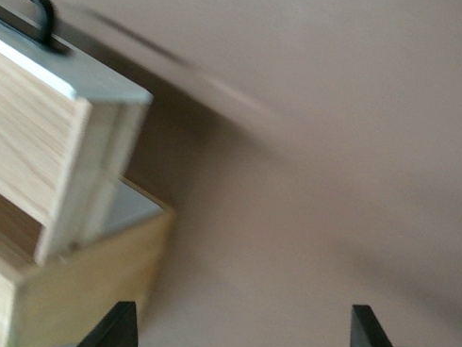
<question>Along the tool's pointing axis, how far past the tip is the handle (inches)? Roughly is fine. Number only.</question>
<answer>7</answer>
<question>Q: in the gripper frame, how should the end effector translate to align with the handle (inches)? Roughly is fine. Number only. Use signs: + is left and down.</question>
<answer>8, -7</answer>
